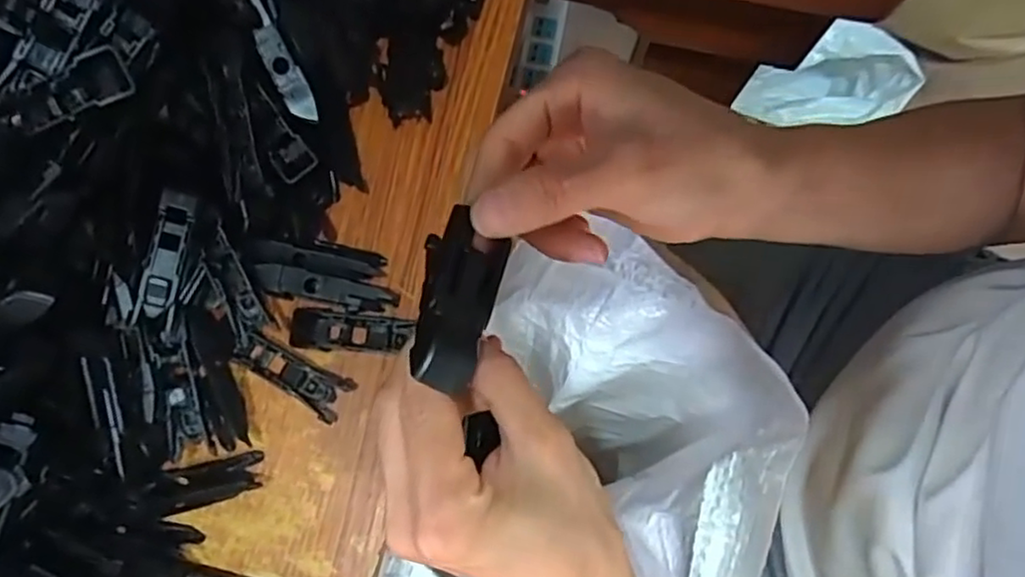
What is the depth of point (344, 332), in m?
0.316
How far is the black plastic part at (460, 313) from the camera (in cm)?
22.6
